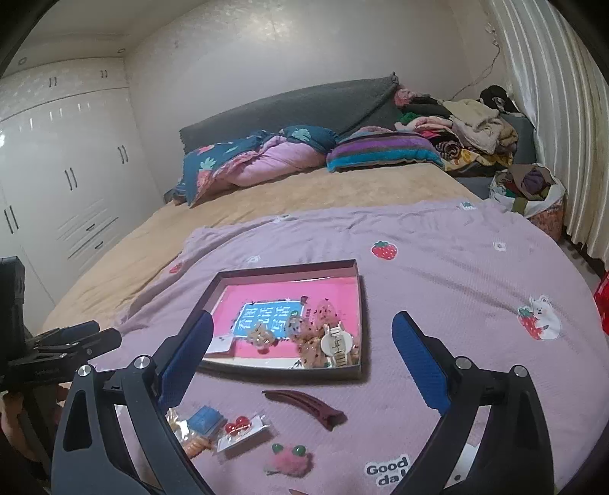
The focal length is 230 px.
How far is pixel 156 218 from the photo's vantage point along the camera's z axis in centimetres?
138.4

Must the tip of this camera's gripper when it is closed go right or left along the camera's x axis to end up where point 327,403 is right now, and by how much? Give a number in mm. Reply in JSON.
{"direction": "right", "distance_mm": 31}

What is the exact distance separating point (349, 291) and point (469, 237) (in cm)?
32.4

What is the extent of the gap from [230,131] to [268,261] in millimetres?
1897

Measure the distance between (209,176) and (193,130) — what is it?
1236mm

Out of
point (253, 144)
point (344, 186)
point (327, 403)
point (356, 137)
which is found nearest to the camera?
point (327, 403)

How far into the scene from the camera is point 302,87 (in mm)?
1805

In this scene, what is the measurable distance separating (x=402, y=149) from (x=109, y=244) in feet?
8.720

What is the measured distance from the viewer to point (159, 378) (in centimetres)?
6.0

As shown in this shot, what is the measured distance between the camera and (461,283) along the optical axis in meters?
0.343

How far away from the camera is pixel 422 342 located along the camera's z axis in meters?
0.080

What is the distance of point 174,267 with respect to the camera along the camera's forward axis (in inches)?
24.15

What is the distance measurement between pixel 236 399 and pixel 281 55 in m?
2.478

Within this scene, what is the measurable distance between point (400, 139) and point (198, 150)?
4.131 ft

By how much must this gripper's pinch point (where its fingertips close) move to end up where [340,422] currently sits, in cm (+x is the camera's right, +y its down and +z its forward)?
(4.4, 16.8, 9.0)

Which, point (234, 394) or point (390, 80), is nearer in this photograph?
point (234, 394)

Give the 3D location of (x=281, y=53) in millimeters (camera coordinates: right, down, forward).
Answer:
(-198, -1873, 1627)

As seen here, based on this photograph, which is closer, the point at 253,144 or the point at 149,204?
the point at 253,144

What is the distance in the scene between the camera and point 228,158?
125.3 centimetres

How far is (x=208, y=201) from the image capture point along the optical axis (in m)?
1.368

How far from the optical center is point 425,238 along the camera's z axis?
1.605 feet

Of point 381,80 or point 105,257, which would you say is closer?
point 105,257

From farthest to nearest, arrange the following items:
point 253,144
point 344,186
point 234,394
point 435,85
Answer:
point 435,85, point 253,144, point 344,186, point 234,394

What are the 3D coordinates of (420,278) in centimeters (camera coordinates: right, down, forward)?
(21.7, 5.2, 38.9)

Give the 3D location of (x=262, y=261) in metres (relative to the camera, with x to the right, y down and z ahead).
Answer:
(-0.096, 0.026, 0.564)

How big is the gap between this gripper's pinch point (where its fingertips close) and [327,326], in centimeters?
19.3

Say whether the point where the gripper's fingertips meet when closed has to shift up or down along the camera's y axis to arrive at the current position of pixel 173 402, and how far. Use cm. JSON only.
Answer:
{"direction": "down", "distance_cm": 1.9}
